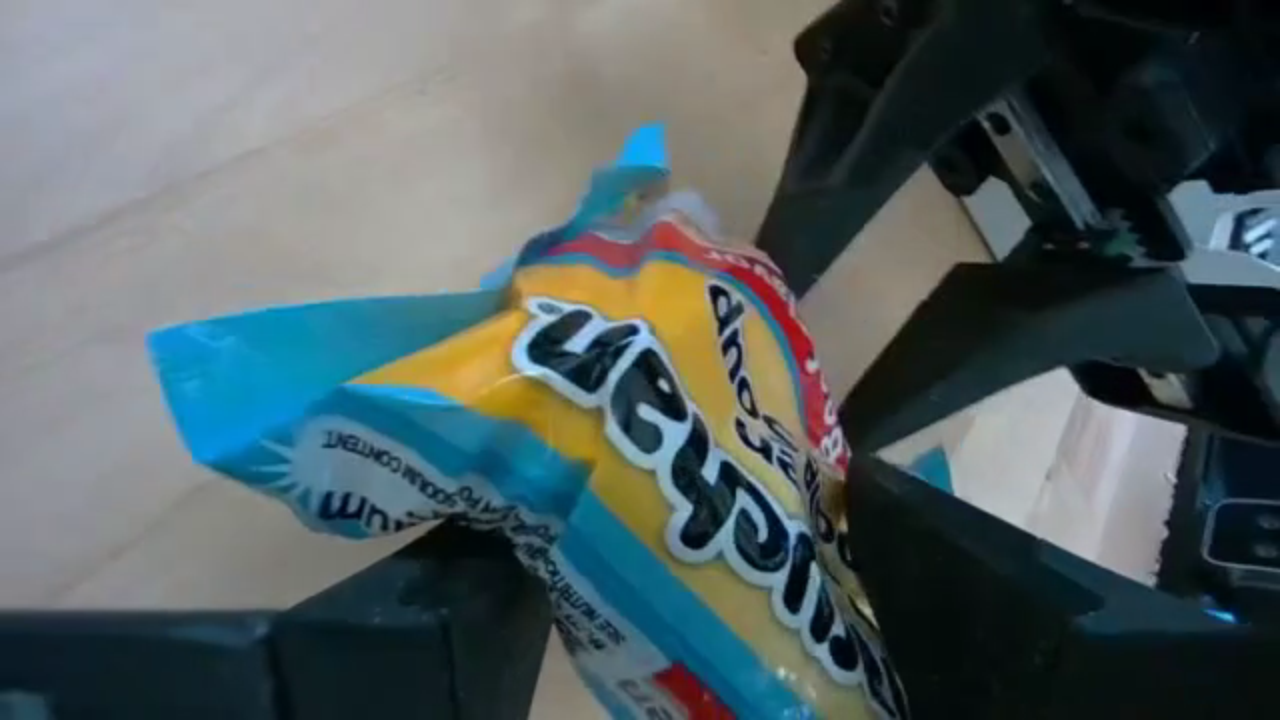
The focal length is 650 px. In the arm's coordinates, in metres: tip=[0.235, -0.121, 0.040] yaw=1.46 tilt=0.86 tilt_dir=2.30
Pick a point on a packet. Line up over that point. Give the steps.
Packet: pixel (581, 407)
Spot straight below the gripper: (705, 480)
Offset right in the picture ≈ -0.038 m
Offset up in the picture ≈ 0.005 m
Picture right, in the arm's axes = (cos(yaw), sin(yaw)) = (cos(1.46), sin(1.46)) = (0.111, 0.994)
Picture up, in the arm's axes = (-sin(yaw), cos(yaw)) = (-0.994, 0.111)
Move = offset right × picture right + offset up × picture up = -0.038 × (0.111, 0.994) + 0.005 × (-0.994, 0.111) = (-0.009, -0.037) m
Target = tip + move = (0.235, -0.121) + (-0.009, -0.037) = (0.226, -0.158) m
Distance to move = √((-0.009)² + (-0.037)²) = 0.038 m
Already lined up (within 0.02 m)? 0.038 ≥ 0.02, so no
